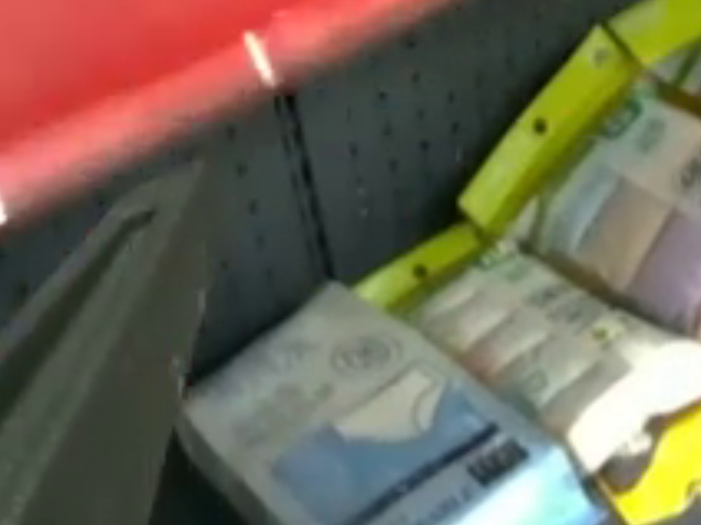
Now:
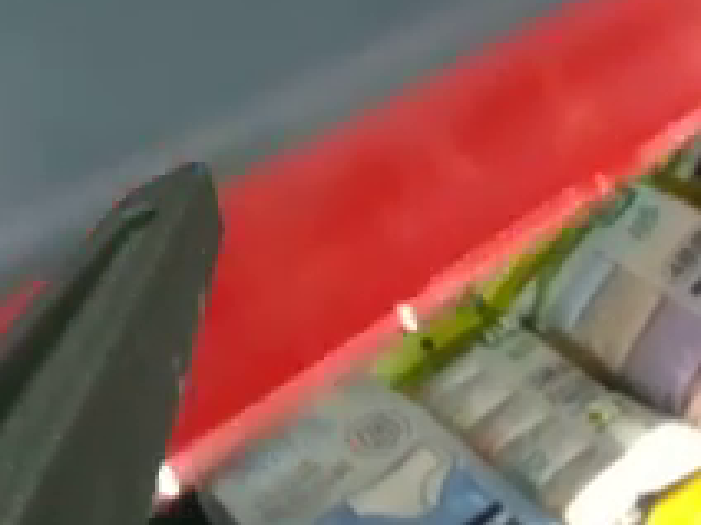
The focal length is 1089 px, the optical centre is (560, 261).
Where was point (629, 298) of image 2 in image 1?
[637, 214]
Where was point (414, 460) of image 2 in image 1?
[405, 382]
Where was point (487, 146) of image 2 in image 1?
out of view
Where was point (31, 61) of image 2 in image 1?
out of view
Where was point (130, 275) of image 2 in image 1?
on the gripper
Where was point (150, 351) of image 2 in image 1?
on the gripper
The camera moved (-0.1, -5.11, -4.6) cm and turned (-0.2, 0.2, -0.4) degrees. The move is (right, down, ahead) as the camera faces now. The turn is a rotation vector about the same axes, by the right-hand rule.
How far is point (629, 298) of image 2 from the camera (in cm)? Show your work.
Match in image 1: (637, 214)
Lens distortion: small
Corrected for the turn = (637, 214) rotated by (0.2, -0.2, 0.4) degrees = (634, 211)
Disparity in y = 211 - 298 = -87 px
Pixels from centre = 211 - 261 = -50 px
Depth = (focal length * move down - pixels from centre * move ahead) / disparity = (1089 * (-5.11) - (-50) * (-4.6)) / (-87) = (-5564.79 - 230) / (-87) = -5794.79 / (-87) = 66.6 cm
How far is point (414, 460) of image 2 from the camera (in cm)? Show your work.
Match in image 1: (405, 382)
Lens distortion: small
Corrected for the turn = (405, 382) rotated by (0.2, -0.2, 0.4) degrees = (400, 377)
Disparity in y = 377 - 460 = -83 px
Pixels from centre = 377 - 261 = 116 px
Depth = (focal length * move down - pixels from centre * move ahead) / disparity = (1089 * (-5.11) - 116 * (-4.6)) / (-83) = (-5564.79 - (-533.6)) / (-83) = -5031.19 / (-83) = 60.6 cm
